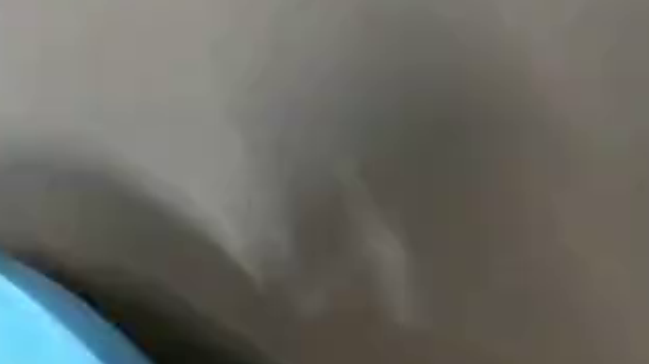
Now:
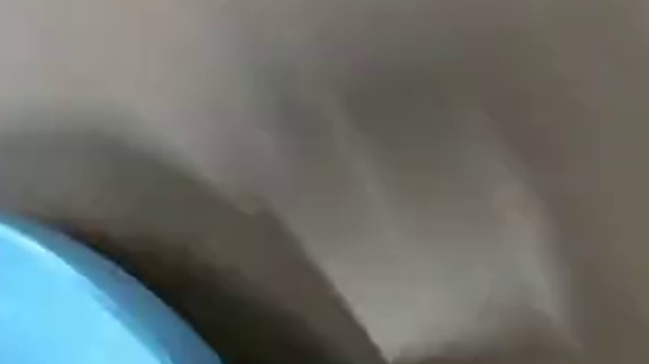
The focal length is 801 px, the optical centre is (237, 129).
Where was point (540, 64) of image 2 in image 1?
[252, 243]
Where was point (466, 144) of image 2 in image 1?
[204, 294]
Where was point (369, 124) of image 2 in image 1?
[138, 266]
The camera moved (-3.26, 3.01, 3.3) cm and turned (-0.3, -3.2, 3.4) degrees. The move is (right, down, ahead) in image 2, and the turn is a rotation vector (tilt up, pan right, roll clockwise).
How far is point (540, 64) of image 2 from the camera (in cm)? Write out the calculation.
In image 1: (252, 243)
Lens distortion: small
With the camera's turn undone = (252, 243) rotated by (0.3, 3.2, -3.4) degrees = (303, 237)
Parallax in x = 303 − 540 = -237 px
Pixels from centre = 303 − 237 = 66 px
Depth = (focal length × move right − pixels from centre × move ahead) / parallax = (801 × (-3.26) − 66 × 3.3) / (-237) = (-2611.26 − 217.8) / (-237) = -2829.06 / (-237) = 11.9 cm
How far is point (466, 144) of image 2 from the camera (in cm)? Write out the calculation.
In image 1: (204, 294)
Lens distortion: small
With the camera's turn undone = (204, 294) rotated by (0.3, 3.2, -3.4) degrees = (258, 290)
Parallax in x = 258 − 466 = -208 px
Pixels from centre = 258 − 237 = 21 px
Depth = (focal length × move right − pixels from centre × move ahead) / parallax = (801 × (-3.26) − 21 × 3.3) / (-208) = (-2611.26 − 69.3) / (-208) = -2680.56 / (-208) = 12.9 cm
